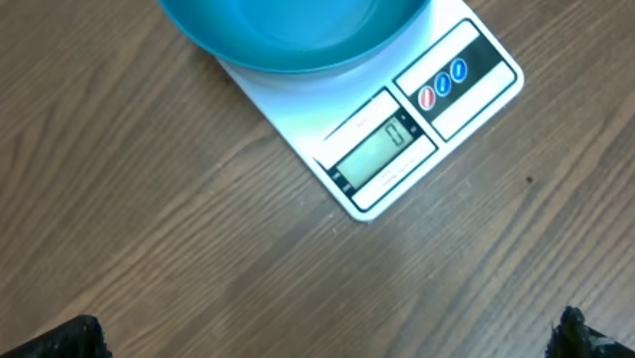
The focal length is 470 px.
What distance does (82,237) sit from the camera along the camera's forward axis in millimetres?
346

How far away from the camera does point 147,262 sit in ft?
1.113

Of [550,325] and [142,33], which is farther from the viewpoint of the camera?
[142,33]

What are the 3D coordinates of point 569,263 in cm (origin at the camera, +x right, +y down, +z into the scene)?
(17.2, 5.8, 31.1)

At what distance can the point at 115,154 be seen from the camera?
350mm

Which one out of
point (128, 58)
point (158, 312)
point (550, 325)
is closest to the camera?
point (550, 325)

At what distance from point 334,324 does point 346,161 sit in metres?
0.112

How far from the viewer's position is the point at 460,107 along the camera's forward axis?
312mm

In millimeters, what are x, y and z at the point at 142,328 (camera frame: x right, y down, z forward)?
(-124, 106, 335)

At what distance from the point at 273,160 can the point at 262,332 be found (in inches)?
4.76

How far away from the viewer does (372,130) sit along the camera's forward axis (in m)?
0.313

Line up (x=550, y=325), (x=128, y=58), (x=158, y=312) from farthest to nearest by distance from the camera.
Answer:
(x=128, y=58), (x=158, y=312), (x=550, y=325)

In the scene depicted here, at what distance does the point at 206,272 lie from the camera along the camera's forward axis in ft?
1.096

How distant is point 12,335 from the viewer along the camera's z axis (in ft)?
1.128

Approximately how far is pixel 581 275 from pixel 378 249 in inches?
5.45

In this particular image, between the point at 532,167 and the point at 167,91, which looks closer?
the point at 532,167

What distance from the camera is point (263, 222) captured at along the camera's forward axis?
33.4 centimetres

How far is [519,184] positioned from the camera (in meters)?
0.319

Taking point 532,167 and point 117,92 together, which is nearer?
point 532,167

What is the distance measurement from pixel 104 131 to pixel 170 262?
0.110 meters

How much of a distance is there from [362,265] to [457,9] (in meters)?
0.187

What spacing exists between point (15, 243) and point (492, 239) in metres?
0.345

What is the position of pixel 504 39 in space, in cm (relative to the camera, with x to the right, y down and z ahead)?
(13.5, -10.0, 32.9)
